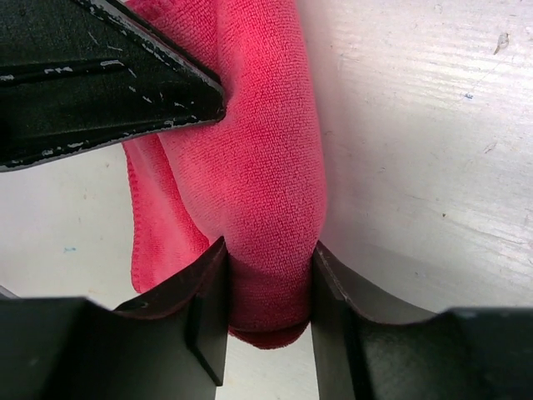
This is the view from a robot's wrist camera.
1. Tell me the sideways offset of the pink towel at (241, 179) relative to the end effector.
Left by 1.0 cm
